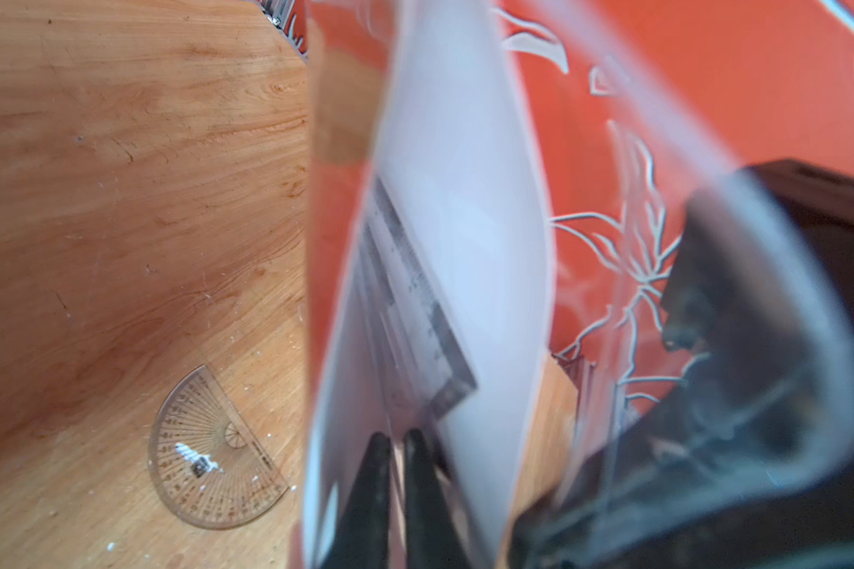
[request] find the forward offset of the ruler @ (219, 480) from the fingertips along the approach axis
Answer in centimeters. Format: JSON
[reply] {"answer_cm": 7.7}
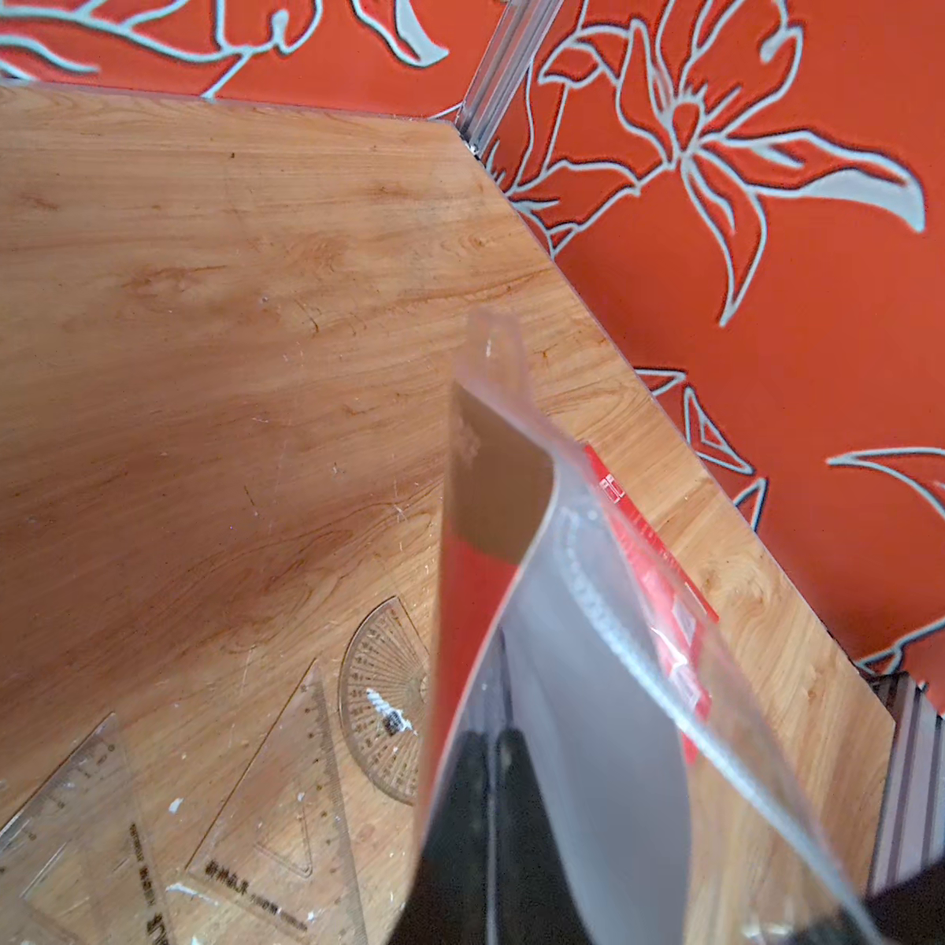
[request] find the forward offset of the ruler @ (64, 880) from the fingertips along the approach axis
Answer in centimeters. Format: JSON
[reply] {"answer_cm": 3.9}
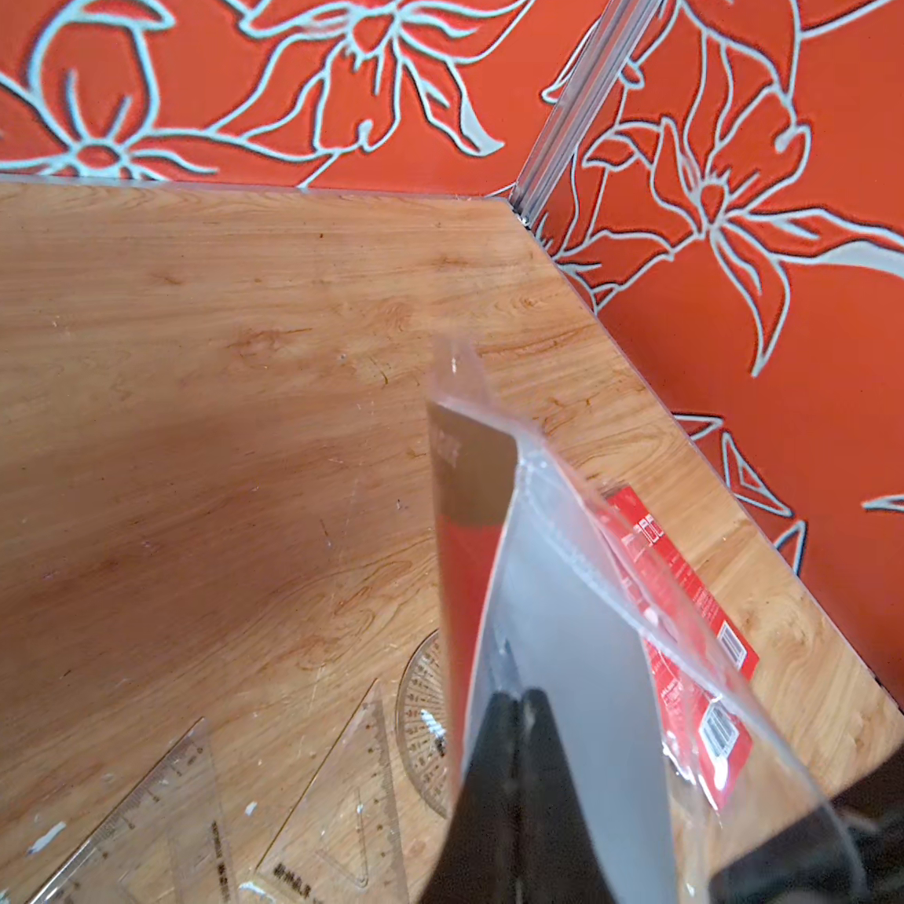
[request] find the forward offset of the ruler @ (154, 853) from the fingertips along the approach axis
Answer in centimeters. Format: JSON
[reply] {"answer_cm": 5.0}
